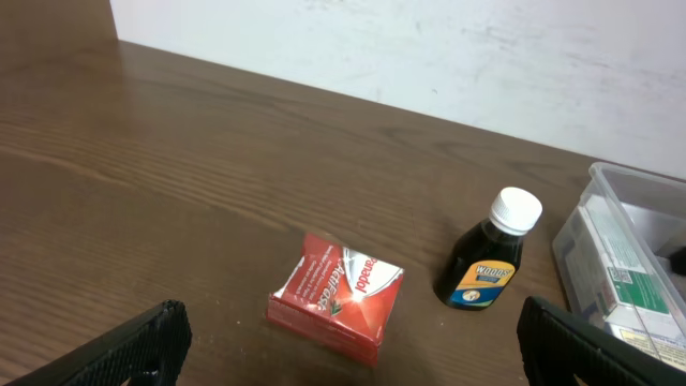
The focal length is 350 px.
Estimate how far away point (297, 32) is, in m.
0.573
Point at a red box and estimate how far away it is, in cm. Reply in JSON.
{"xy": [332, 303], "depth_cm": 24.2}
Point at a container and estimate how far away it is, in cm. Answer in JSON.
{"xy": [608, 266], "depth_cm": 28.2}
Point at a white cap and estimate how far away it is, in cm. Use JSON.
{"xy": [516, 209], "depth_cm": 23.3}
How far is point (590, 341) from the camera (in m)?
0.068
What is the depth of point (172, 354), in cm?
8.7
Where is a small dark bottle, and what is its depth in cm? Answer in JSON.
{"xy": [482, 267], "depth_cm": 26.2}
